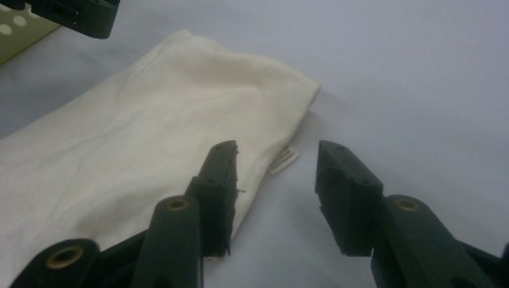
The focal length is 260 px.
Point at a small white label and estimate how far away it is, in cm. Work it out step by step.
Pixel: (285, 161)
Edges: (269, 174), (295, 148)
Size in the image = sqrt((295 - 269)^2 + (174 - 148)^2) = 37 px
Physical size ≈ 2.1 cm
Depth = focal length * physical size / size in the image = 260 * 2.1 / 37 = 14.8 cm
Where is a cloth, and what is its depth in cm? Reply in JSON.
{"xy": [150, 131], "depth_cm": 14.7}
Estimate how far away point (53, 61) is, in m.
0.245
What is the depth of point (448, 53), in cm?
16.2
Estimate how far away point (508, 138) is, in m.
0.128
